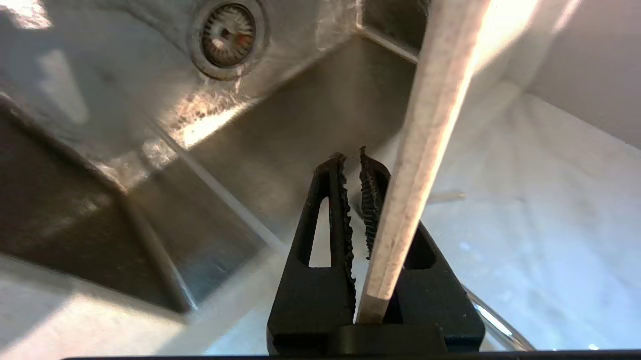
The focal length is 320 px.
How far into the scene is the drain located at (226,34), counting from the camera?
From the lens, the drain located at (226,34) is about 41.7 cm away.
distance camera point (304,164)
Point (304,164) appears at a camera distance of 45.5 cm.
What is the distance between the camera and point (558,54)?
The picture puts point (558,54) at a depth of 54.5 cm.
delta depth point (556,216) vs point (120,93)?
The depth of point (556,216) exceeds that of point (120,93) by 12.1 cm.
